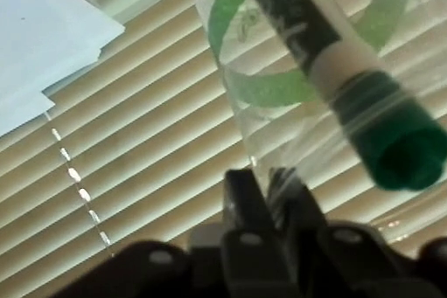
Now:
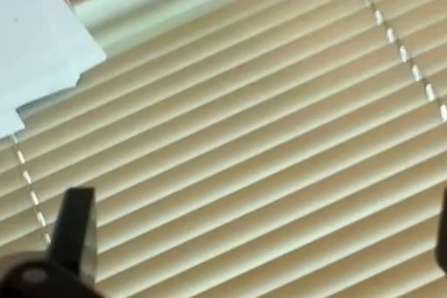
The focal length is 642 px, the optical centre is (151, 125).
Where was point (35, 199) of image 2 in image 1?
[76, 175]
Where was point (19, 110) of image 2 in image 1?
[45, 91]
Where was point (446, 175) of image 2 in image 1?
out of view
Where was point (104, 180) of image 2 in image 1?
[140, 150]
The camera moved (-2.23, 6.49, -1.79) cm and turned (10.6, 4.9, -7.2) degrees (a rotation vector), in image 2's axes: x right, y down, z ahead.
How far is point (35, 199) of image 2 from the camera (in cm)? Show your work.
In image 1: (76, 175)
Lens distortion: small
Corrected for the turn = (76, 175) rotated by (-10.6, -4.9, 7.2) degrees = (3, 285)
Shift in y = 285 − 199 = 86 px
Pixels from centre = 285 − 125 = 160 px
Depth = (focal length × move down − pixels from centre × move ahead) ÷ shift = (642 × 6.49 − 160 × (-1.79)) ÷ 86 = (4166.58 − (-286.4)) ÷ 86 = 4452.98 ÷ 86 = 51.8 cm
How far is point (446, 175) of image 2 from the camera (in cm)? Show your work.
In image 1: out of view, so can't triangulate
Estimated depth ≈ 46.5 cm
